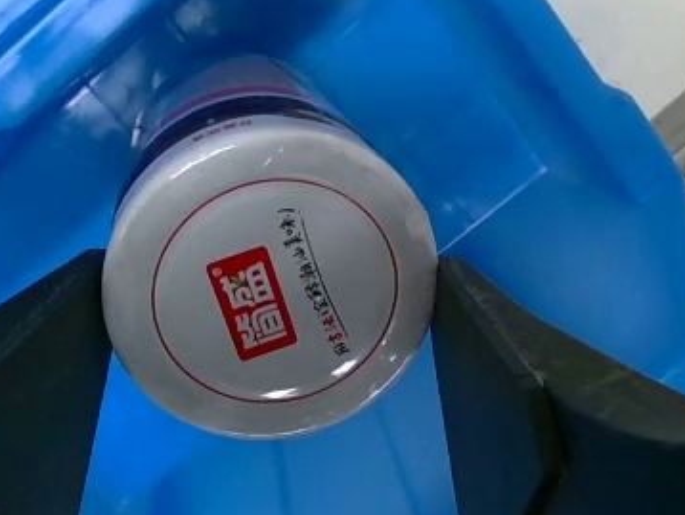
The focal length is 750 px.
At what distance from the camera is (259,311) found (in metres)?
0.135

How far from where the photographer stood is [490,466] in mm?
102

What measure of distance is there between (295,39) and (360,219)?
4.80 inches

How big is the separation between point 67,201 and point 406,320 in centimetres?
15.0

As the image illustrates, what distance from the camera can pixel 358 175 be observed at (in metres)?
0.131

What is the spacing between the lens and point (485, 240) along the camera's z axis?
0.265 meters

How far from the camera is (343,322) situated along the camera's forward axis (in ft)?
0.454

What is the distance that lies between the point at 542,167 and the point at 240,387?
6.33 inches

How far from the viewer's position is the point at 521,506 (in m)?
0.089

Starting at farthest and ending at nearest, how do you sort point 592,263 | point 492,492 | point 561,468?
point 592,263
point 492,492
point 561,468

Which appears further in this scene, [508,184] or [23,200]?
[508,184]

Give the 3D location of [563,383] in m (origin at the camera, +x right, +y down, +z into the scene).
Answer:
(0.024, 0.014, 0.086)

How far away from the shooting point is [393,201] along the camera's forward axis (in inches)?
5.29

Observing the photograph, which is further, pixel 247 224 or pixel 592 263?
pixel 592 263

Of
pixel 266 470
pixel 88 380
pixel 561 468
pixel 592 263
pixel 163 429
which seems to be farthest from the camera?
pixel 163 429

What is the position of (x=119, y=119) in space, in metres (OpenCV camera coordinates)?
(-0.072, -0.045, 0.237)

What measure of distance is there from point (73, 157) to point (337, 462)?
0.421 feet

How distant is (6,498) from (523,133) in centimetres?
20.6

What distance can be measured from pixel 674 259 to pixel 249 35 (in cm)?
14.0

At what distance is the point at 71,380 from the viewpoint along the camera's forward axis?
0.118 metres

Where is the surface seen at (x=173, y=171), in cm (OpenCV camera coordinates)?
(-2.9, -1.5, 12.7)

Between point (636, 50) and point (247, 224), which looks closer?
point (247, 224)

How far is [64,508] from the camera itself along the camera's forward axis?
4.60 inches
